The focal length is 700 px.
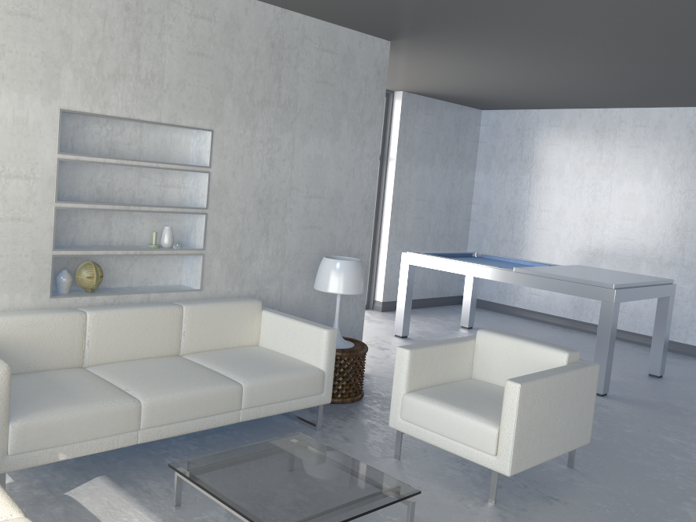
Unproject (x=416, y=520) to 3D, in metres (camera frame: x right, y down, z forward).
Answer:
(0.30, 1.12, 3.05)

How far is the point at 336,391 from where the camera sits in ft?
14.9

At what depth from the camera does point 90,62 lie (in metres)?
3.60

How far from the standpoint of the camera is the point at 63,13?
3471 mm

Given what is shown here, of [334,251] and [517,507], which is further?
[334,251]

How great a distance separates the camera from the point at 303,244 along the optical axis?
4833 mm

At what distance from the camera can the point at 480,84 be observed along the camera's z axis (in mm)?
6803

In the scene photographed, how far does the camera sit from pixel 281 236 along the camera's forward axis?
15.4ft

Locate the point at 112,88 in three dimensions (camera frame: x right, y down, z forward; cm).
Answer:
(-126, -93, 371)

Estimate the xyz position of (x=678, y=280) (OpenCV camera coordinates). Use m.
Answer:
(3.38, 0.20, 7.21)

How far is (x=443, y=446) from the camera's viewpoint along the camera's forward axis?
3476mm

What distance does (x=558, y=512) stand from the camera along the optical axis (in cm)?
327

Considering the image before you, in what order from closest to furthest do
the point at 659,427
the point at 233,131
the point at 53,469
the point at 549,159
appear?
1. the point at 53,469
2. the point at 233,131
3. the point at 659,427
4. the point at 549,159

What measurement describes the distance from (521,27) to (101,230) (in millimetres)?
2865

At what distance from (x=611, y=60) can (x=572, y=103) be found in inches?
96.8

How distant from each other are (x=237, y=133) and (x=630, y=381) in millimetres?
3844

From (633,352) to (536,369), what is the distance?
149 inches

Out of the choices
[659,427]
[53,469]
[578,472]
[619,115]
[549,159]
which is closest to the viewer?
[53,469]

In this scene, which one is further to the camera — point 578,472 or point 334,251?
point 334,251

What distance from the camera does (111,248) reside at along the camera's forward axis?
394 centimetres

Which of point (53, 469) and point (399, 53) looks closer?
point (53, 469)

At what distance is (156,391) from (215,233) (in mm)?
1300

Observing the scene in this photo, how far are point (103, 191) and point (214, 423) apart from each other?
1.50 m
